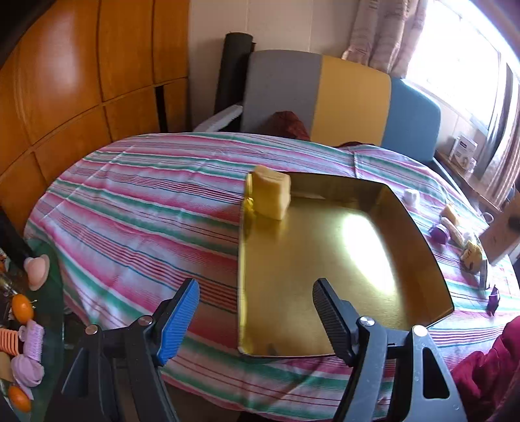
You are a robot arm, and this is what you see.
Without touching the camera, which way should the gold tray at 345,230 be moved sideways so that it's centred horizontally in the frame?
left
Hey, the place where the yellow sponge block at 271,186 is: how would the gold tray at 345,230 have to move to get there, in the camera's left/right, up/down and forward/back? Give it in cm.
12.6 centimetres left; 6.3 centimetres up; 2.8 centimetres back
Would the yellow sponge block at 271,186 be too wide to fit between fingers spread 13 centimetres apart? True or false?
false
